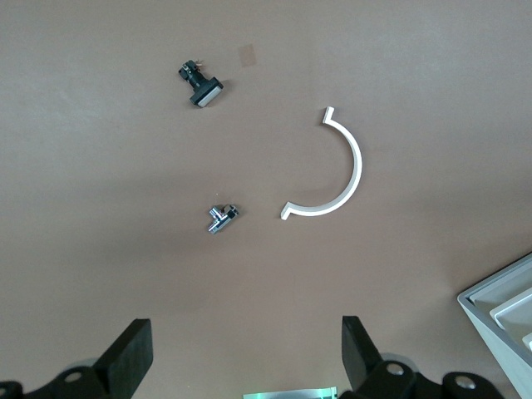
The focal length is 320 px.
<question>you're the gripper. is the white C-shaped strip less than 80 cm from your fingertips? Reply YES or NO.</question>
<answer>YES</answer>
